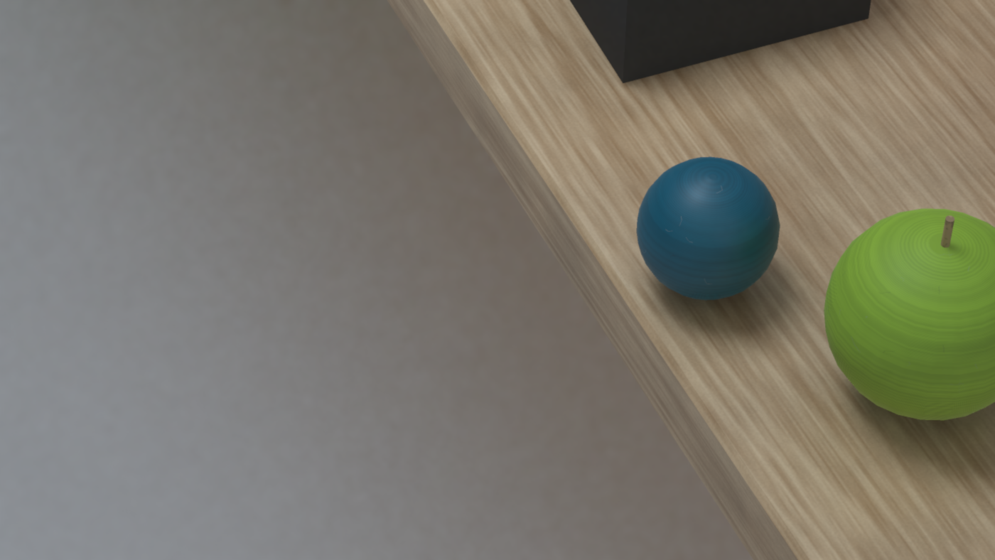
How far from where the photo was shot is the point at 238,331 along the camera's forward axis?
1596 millimetres

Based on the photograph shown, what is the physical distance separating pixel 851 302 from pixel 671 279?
63mm

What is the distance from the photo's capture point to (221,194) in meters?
1.681

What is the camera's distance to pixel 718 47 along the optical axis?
0.840 metres

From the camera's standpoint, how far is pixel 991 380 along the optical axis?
2.312 feet

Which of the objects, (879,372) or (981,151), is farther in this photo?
(981,151)

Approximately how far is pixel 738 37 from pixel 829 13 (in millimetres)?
34

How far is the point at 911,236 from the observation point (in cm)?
70.9

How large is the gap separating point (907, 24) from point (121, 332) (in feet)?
2.744

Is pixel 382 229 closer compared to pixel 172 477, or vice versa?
pixel 172 477

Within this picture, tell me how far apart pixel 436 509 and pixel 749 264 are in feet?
2.542

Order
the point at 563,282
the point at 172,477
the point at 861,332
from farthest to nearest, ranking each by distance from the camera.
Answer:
the point at 563,282
the point at 172,477
the point at 861,332

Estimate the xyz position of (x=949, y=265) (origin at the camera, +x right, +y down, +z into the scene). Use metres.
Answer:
(0.125, -0.004, 0.700)

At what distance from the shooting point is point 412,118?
5.688ft

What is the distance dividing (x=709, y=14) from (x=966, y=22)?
95 millimetres

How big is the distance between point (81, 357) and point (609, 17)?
0.818m

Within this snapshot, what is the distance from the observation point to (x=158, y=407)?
1552 millimetres

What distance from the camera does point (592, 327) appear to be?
1.600m

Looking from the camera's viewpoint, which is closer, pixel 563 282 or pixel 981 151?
pixel 981 151

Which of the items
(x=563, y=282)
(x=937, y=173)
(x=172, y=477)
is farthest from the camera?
(x=563, y=282)

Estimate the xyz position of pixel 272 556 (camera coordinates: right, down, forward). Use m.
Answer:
(-0.131, 0.161, 1.473)

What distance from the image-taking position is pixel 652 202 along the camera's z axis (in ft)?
2.456

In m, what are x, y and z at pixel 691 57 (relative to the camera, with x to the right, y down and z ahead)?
(0.064, -0.074, 0.838)
